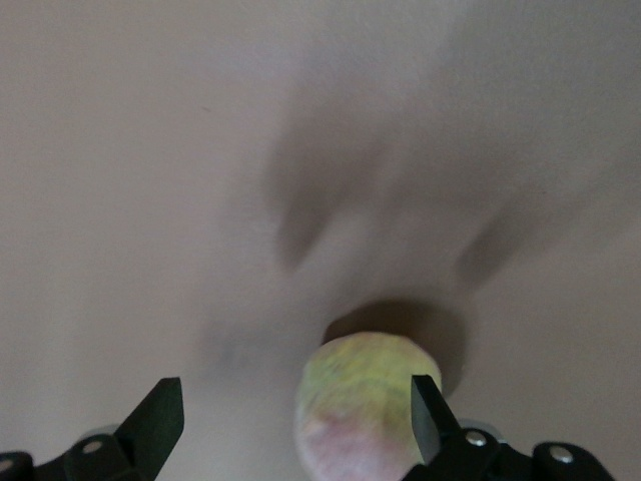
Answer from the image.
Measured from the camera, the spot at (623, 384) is 19.2 cm away.
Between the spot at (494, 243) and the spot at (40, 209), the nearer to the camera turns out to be the spot at (494, 243).
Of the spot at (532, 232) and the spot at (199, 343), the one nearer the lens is the spot at (532, 232).
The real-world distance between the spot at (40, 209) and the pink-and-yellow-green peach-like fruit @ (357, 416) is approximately 19.7 cm.
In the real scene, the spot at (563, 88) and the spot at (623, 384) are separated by 15.0 cm, point to point.
